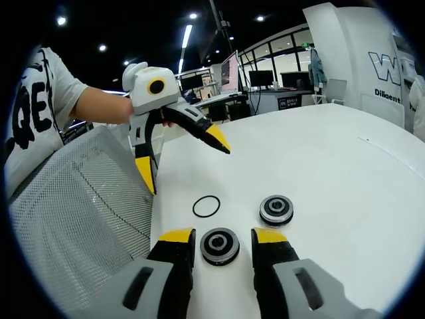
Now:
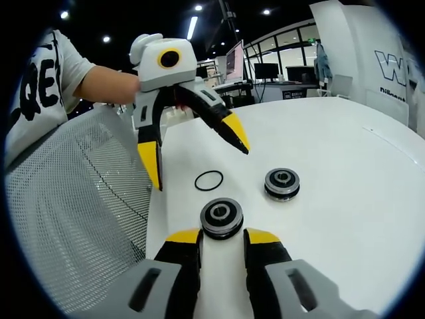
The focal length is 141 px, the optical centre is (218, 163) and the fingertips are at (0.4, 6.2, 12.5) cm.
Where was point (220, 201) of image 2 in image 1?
[217, 230]
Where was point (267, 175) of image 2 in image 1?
[262, 203]
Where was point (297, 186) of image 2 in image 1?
[291, 213]
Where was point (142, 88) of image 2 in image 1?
[135, 111]
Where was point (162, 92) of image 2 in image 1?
[151, 113]
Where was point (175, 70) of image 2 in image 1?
[162, 95]
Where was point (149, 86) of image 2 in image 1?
[141, 110]
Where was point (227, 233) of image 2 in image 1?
[225, 261]
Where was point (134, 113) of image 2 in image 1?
[130, 134]
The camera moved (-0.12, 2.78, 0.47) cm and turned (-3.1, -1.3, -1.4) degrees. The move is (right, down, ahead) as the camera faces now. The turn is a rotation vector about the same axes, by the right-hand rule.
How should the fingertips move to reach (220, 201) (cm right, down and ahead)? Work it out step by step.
Match in image 1: (217, 230)
Lens distortion: too large to triangulate
Estimated depth ≈ 14.2 cm
Right of the camera = (x - centre x) * depth / focal length = (220 - 218) * 14.2 / 141 = 0.2 cm
Down from the camera = (y - centre y) * depth / focal length = (201 - 163) * 14.2 / 141 = 3.8 cm
From the fingertips = (right, down, depth) - fingertips = (0.2, 3.8, 14.2) - (0.4, 6.2, 12.5) = (-0.2, -2.4, 1.7) cm
Between the fingers? no
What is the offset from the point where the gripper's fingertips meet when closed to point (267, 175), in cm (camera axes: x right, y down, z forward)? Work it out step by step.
Match in image 1: (262, 203)
Lens distortion: too large to triangulate
Estimated depth ≈ 16.1 cm
Right of the camera ≈ 5.9 cm
Down from the camera ≈ 1.4 cm
From the fingertips = (right, down, depth) - fingertips = (5.9, 1.4, 16.1) - (0.4, 6.2, 12.5) = (5.5, -4.8, 3.6) cm
Between the fingers? no
